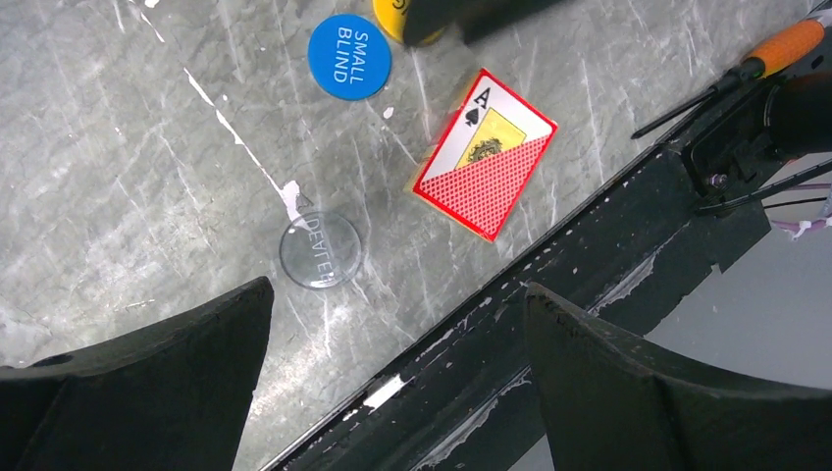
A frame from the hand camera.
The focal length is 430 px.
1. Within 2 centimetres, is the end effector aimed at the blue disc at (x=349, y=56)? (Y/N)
N
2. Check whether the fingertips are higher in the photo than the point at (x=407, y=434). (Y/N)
Y.
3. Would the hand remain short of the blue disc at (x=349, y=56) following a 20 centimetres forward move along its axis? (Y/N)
N
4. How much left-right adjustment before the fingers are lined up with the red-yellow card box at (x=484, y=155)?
4.9 centimetres to the right to line up with the red-yellow card box at (x=484, y=155).
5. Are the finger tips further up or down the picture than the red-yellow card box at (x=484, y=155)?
In the picture, the finger tips appear further down.
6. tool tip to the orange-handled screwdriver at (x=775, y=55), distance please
Something like 38.2 centimetres.
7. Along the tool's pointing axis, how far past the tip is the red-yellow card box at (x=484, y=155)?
13.0 centimetres forward.
